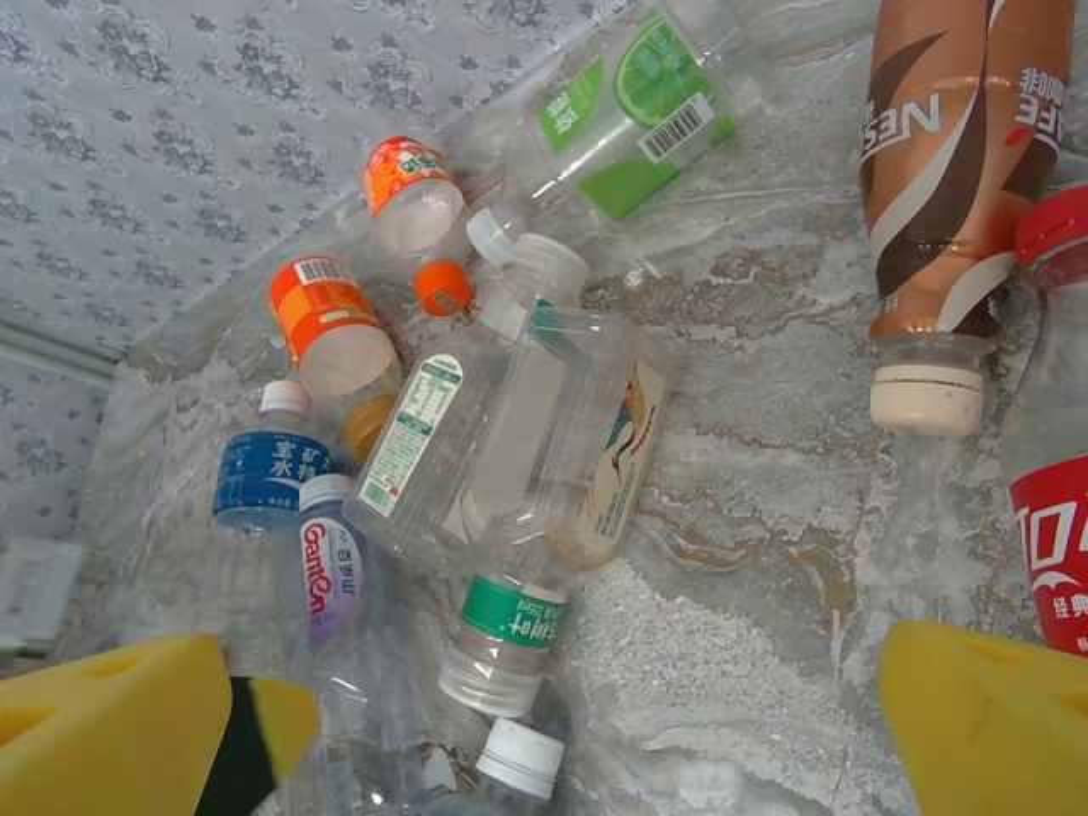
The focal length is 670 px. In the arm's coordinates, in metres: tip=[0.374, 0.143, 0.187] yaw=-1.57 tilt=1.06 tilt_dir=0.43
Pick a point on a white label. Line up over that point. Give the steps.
White label: at (439, 374)
Going straight down, the gripper lands at: (868, 703)
Error right in the picture ≈ -0.138 m
Error up in the picture ≈ 0.143 m
Picture right, in the arm's axes = (cos(yaw), sin(yaw)) = (cos(-1.57), sin(-1.57)) = (0.001, -1.000)
Picture up, in the arm's axes = (-sin(yaw), cos(yaw)) = (1.000, 0.001)
Move = error right × picture right + error up × picture up = -0.138 × (0.001, -1.000) + 0.143 × (1.000, 0.001) = (0.143, 0.138) m
New position = tip + move = (0.374, 0.143) + (0.143, 0.138) = (0.517, 0.281) m
Length of the move = √(0.143² + 0.138²) = 0.199 m
Lined up already (within 0.02 m)? 0.199 ≥ 0.02, so no
